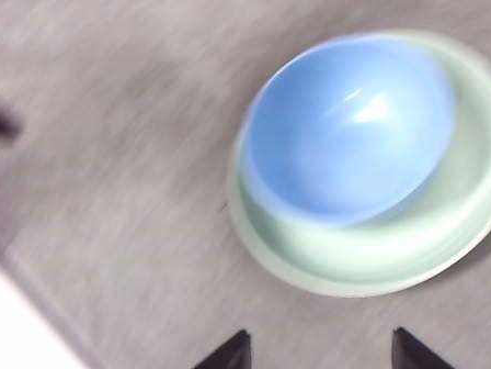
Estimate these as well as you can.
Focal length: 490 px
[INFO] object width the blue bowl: 0.14 m
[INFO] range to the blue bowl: 0.37 m
